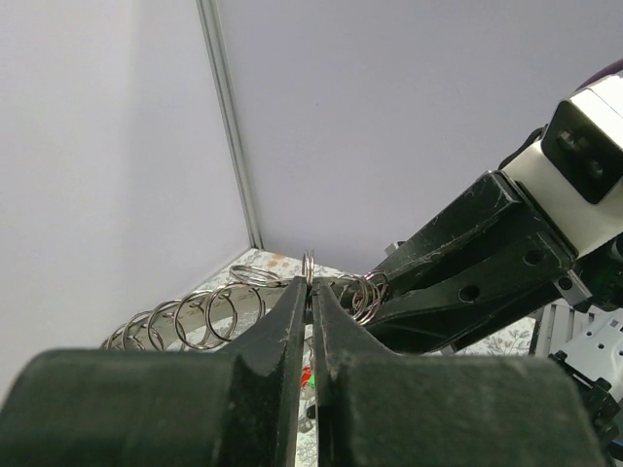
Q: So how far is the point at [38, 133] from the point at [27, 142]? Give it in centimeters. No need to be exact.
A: 2 centimetres
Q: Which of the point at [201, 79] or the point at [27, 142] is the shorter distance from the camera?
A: the point at [27, 142]
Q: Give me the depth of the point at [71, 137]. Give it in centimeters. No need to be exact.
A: 65 centimetres
